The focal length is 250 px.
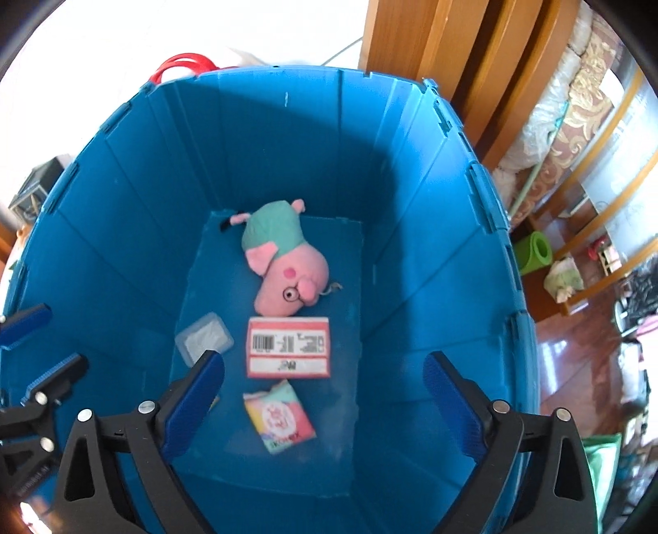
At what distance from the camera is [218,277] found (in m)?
0.357

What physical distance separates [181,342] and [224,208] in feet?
0.742

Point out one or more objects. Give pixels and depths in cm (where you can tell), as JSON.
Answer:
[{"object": "Kotex packet", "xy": [280, 417]}, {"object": "red-and-white box", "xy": [288, 347]}, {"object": "green dress", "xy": [275, 224], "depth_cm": 33.1}, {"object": "deep blue crate", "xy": [411, 173]}, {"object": "green roll", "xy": [535, 251]}, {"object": "clear plastic case", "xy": [204, 337]}]

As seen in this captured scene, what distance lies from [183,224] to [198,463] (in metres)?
0.353

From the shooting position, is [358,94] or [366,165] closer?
[358,94]

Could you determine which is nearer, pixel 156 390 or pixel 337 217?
pixel 156 390

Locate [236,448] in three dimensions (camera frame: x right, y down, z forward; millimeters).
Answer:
(-123, 234, 277)

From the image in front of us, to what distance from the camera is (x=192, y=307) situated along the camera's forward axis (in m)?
0.338

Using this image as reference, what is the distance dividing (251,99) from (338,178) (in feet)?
0.526

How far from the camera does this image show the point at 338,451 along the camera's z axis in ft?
0.942

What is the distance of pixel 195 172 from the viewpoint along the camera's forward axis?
0.317m

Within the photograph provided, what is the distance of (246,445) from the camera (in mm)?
281

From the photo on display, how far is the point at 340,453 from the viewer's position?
28.6cm

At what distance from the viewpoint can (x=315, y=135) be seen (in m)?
0.273

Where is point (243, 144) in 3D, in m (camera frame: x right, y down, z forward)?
(-0.106, -0.176, 0.284)

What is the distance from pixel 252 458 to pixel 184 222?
349mm

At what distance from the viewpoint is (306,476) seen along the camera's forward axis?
0.272 meters
